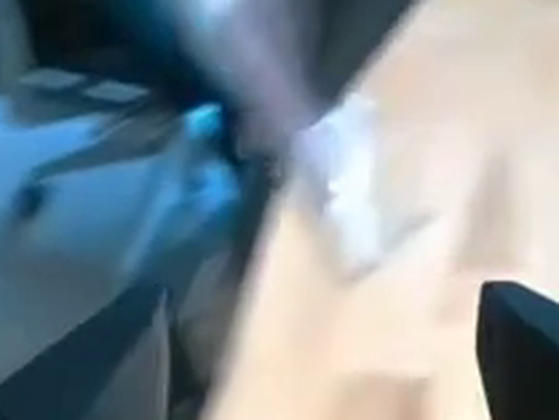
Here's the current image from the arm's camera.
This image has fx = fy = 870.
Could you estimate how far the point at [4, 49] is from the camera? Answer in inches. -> ~54.9 inches
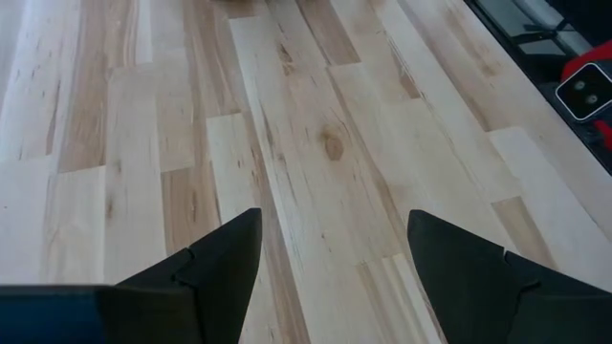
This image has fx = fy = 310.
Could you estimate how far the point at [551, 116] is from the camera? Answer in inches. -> ~12.8 inches
